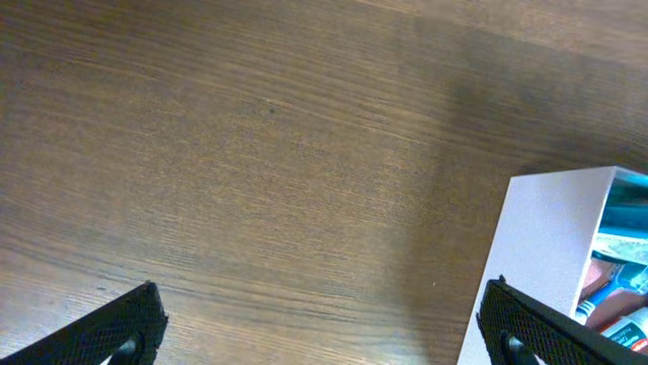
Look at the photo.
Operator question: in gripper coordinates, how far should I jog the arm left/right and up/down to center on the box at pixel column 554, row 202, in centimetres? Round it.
It's 15 cm to the right and 3 cm down in the gripper's frame.
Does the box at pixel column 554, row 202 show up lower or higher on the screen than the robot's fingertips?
The box at pixel column 554, row 202 is higher in the picture.
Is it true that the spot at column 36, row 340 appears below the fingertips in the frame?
Yes.
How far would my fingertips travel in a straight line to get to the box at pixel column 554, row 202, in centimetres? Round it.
Close to 19 cm.
